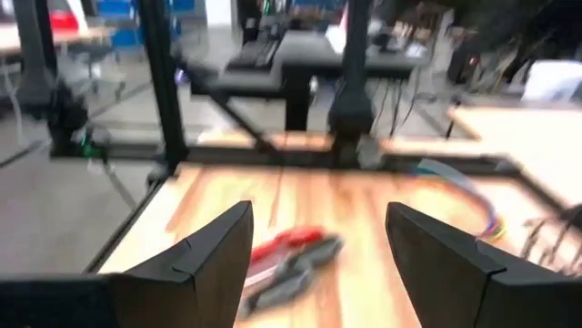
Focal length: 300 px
Q: Could you estimate how far the point at 219,259 is from the camera? [centimetres] Roughly is fine.
A: 7
Q: Estimate the camera's range to the point at 357,18. [centimetres] Roughly is fine.
A: 51
Q: Estimate the camera's range to the point at 312,152. [centimetres] Roughly is fine.
A: 66
Q: Estimate the true distance between the point at 327,60 and the point at 159,62. [centimetres] Roughly is fine.
A: 47
Q: distance camera the point at 552,90
[centimetres] Roughly is fine.
A: 278
Q: Depth estimate for the point at 159,62, please. [centimetres] Roughly is fine.
A: 52
Q: Estimate the camera's range to the point at 327,60. [centimetres] Roughly is fine.
A: 84
